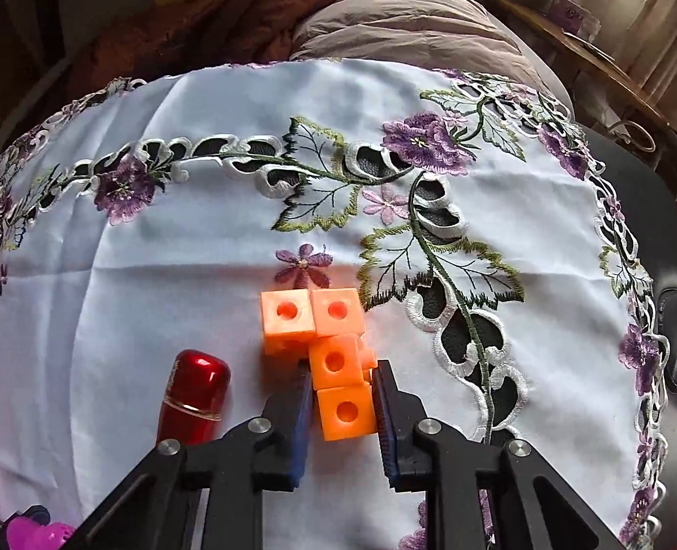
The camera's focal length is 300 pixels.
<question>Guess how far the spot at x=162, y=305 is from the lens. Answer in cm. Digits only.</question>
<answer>13.5</answer>
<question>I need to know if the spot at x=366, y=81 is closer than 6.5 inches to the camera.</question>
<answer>no</answer>
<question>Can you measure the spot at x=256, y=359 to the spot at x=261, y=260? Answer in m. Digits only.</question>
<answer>0.049</answer>
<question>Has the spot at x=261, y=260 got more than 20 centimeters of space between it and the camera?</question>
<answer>no</answer>
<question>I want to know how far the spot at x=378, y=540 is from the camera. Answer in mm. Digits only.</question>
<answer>95</answer>
